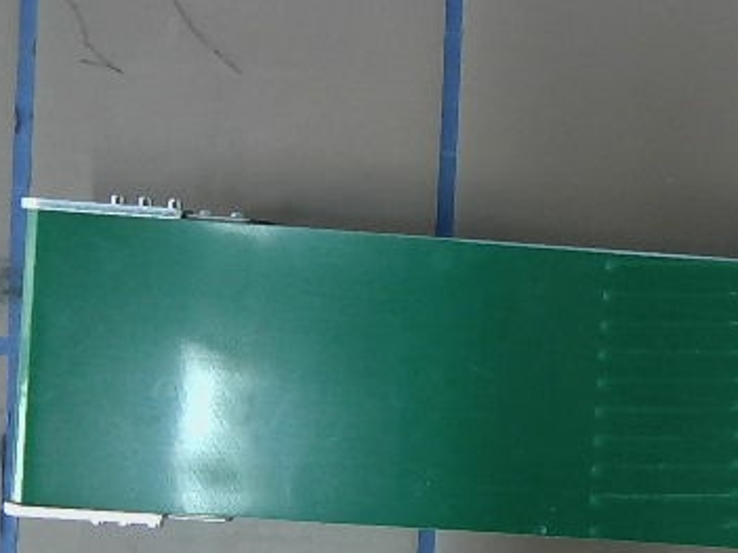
Question: distance from camera to the spot at 238,249?
Answer: 500 millimetres.

Question: distance from camera to the spot at 453,110?
Answer: 561 millimetres.

Question: distance from camera to the spot at 406,495?
Answer: 492 millimetres.

Question: distance from camera to the spot at 400,265?
Answer: 492 millimetres.

